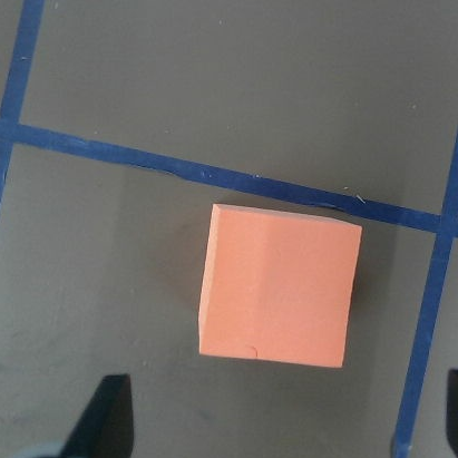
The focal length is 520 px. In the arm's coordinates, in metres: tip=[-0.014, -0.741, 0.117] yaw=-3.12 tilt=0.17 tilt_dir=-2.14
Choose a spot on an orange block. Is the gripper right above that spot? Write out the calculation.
Orange block: pixel (279, 285)
Going straight down, the gripper lands at: (265, 344)
Offset right in the image ≈ 0.006 m
Offset up in the image ≈ 0.024 m
Image right, in the arm's axes = (cos(yaw), sin(yaw)) = (cos(-3.12), sin(-3.12)) = (-1.000, -0.022)
Image up, in the arm's axes = (-sin(yaw), cos(yaw)) = (0.022, -1.000)
Move = offset right × image right + offset up × image up = 0.006 × (-1.000, -0.022) + 0.024 × (0.022, -1.000) = (-0.005, -0.024) m
New position = tip + move = (-0.014, -0.741) + (-0.005, -0.024) = (-0.019, -0.765) m
Length of the move = √((-0.005)² + (-0.024)²) = 0.025 m
Lined up (within 0.02 m)? 0.025 ≥ 0.02, so no
